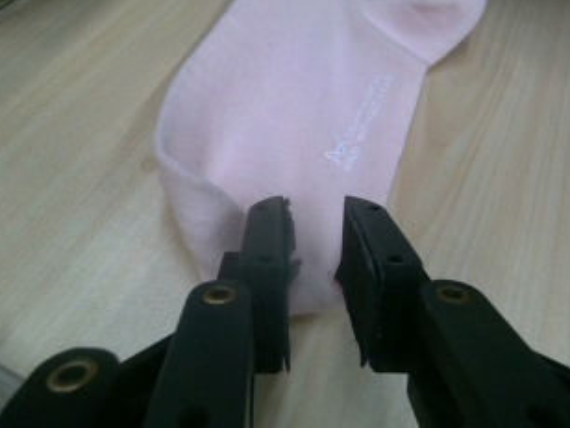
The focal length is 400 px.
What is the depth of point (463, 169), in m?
0.146
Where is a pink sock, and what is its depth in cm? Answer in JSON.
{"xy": [300, 102], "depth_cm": 13.0}
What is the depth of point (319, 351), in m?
0.106
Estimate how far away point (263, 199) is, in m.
0.105
